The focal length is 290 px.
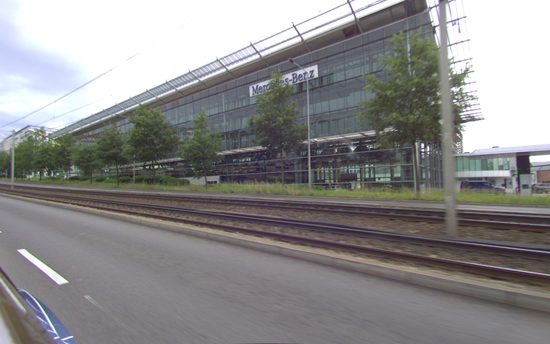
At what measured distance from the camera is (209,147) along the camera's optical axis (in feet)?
113

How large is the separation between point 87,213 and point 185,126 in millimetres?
53563

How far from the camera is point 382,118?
22453 mm

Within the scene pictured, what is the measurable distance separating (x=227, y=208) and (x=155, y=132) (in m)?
32.2

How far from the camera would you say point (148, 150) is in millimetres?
42233

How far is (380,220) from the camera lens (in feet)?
27.8

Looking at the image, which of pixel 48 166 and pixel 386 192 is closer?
pixel 386 192

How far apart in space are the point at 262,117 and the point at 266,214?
1620 centimetres

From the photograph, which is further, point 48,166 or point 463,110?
point 48,166

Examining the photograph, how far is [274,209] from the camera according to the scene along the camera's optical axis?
1153cm

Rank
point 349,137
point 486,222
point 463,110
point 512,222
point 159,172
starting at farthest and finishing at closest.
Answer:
point 159,172 → point 349,137 → point 463,110 → point 512,222 → point 486,222

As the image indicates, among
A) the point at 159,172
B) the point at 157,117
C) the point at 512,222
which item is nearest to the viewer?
the point at 512,222

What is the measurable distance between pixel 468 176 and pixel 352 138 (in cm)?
2343

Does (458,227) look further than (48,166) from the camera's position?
No

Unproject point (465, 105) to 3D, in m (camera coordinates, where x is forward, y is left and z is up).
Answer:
(17.62, -12.00, 3.91)

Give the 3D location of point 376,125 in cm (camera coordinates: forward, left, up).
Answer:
(2118, -786, 330)

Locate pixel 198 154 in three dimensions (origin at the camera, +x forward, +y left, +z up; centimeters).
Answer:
(3287, 834, 186)

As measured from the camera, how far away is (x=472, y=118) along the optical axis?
60.9 ft

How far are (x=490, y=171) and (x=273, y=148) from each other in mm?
37909

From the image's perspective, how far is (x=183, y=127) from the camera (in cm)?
6296

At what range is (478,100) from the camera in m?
18.6

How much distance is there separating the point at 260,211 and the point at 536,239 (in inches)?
318

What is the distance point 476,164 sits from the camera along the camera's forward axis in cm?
4550
